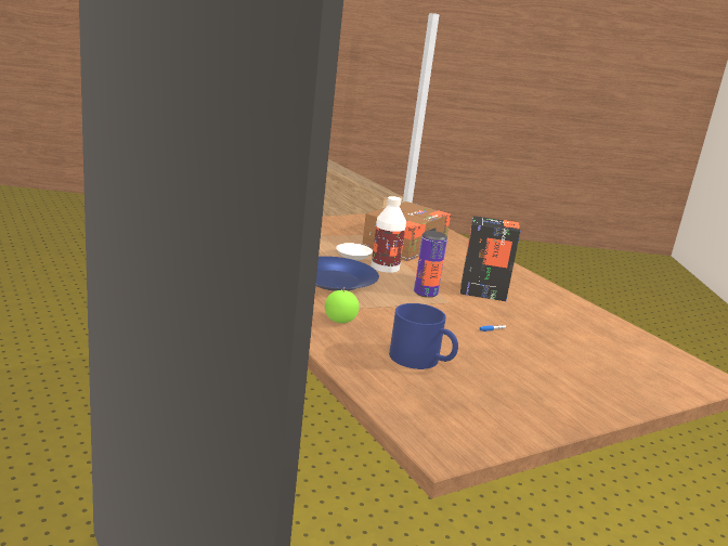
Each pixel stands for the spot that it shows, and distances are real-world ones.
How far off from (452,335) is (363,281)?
387 mm

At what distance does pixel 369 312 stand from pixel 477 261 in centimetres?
27.5

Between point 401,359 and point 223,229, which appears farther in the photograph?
point 401,359

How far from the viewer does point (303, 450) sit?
8.118 feet

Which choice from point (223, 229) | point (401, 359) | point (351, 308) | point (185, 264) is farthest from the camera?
point (351, 308)

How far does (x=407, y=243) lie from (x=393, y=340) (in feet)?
1.667

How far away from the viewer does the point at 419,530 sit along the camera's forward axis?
7.131 ft

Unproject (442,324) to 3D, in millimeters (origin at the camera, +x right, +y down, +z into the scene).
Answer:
(132, 87, 1217)

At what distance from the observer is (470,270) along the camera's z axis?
5.069 ft

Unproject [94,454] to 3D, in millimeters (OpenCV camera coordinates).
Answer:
(-706, 476, 1855)

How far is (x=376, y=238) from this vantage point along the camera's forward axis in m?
1.627

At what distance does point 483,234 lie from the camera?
1514mm

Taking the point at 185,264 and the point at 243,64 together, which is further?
the point at 185,264

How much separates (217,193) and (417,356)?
0.496 meters

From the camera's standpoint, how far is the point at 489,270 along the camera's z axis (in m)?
1.539

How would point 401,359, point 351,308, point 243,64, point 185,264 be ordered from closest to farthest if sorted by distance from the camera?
1. point 243,64
2. point 185,264
3. point 401,359
4. point 351,308

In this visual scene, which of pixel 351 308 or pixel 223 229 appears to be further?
pixel 351 308

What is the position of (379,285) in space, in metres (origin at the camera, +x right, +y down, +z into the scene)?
(0.034, 0.027, 1.559)

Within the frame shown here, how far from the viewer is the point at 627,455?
2.694m

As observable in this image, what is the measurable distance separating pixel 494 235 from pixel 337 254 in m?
0.393

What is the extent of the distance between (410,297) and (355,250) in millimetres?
263

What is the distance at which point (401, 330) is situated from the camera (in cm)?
121.6

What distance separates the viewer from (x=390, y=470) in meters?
2.428
